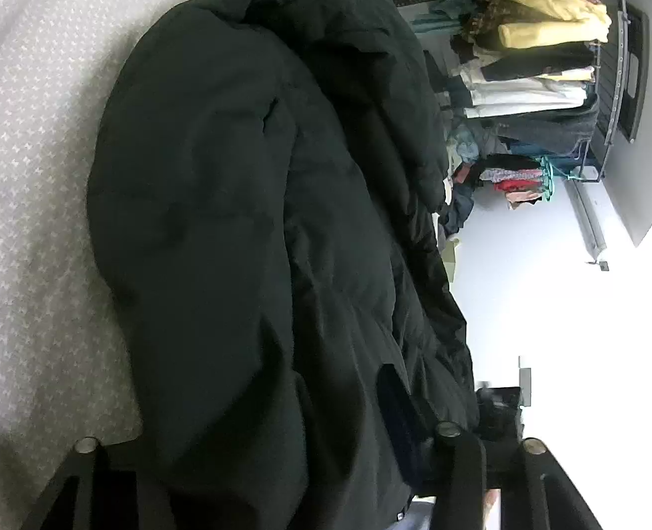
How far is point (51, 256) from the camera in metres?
0.07

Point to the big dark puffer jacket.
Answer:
(269, 234)

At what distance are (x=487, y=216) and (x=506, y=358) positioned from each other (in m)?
1.12

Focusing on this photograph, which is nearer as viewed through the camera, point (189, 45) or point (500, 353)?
point (189, 45)

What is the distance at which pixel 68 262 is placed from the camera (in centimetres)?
7.5

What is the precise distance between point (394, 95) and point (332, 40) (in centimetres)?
7.9

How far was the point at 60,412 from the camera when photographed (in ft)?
0.21

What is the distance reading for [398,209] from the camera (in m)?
0.38

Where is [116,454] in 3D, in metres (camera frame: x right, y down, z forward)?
(-0.058, 0.051, 0.058)

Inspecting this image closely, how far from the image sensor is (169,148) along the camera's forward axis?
0.09m

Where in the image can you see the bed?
[5,194]

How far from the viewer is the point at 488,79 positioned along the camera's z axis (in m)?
1.04

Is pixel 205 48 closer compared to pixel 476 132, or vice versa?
pixel 205 48

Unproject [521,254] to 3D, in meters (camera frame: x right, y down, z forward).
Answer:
(1.439, -0.105, 1.941)

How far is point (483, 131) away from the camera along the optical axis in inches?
75.13

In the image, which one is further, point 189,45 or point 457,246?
point 457,246

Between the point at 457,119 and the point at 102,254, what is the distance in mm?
2491

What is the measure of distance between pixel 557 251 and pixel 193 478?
97.97 inches

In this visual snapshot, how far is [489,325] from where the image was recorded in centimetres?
182.7
